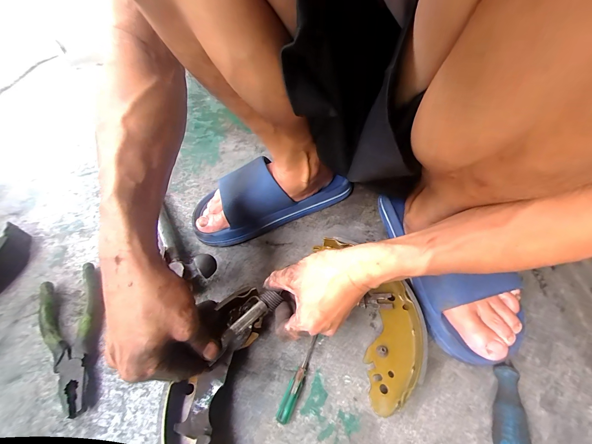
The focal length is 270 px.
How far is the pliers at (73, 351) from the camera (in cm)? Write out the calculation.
Opposite edges: (84, 264), (77, 416)
True size across the view ≈ 19.3 cm
Size in pixels = sqrt((84 - 77)^2 + (416 - 264)^2) = 152 px
Distance from the camera = focal length * true size / size in pixels = 270 * 19.3 / 152 = 34.3 cm
